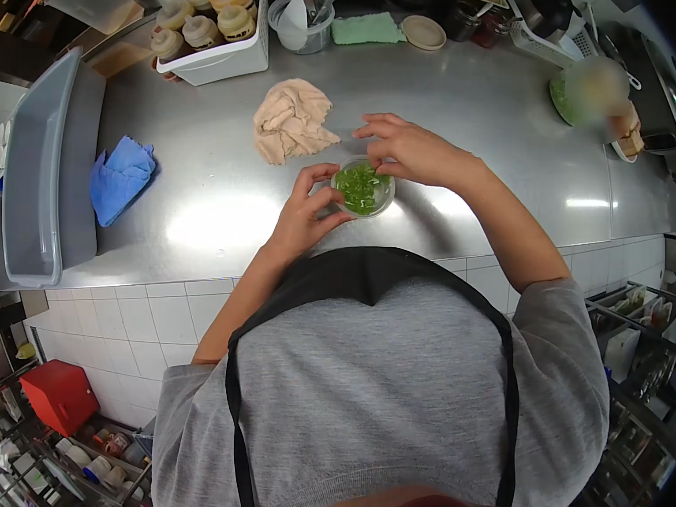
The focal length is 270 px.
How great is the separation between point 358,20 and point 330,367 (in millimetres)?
529

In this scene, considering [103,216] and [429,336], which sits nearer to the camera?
[429,336]

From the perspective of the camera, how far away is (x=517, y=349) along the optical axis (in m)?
0.156

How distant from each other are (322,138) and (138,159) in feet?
1.119

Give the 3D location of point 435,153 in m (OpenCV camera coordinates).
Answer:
(0.104, -0.104, 0.258)

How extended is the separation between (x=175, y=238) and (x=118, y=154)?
22.5 centimetres

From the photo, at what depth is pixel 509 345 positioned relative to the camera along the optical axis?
16.2cm

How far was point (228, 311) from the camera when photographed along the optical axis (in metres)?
0.332

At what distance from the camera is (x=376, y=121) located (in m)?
0.302

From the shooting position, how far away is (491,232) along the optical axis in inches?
10.86

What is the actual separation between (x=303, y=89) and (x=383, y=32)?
0.636ft

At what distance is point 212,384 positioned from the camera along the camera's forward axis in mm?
172

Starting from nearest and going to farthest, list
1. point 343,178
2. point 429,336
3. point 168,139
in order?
1. point 429,336
2. point 343,178
3. point 168,139

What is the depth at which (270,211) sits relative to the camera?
41.5 cm

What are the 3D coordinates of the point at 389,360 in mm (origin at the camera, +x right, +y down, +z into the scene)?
(35, 71, 169)

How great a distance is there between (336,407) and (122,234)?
515 mm

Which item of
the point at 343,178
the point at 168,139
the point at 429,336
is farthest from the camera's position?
the point at 168,139

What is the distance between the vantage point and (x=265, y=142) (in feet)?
1.270

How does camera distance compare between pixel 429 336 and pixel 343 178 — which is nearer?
pixel 429 336

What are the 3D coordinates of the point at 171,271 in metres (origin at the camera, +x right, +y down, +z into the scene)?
(-0.299, 0.031, 0.423)

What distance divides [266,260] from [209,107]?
0.302 meters

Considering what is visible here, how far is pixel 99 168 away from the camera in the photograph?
373 millimetres
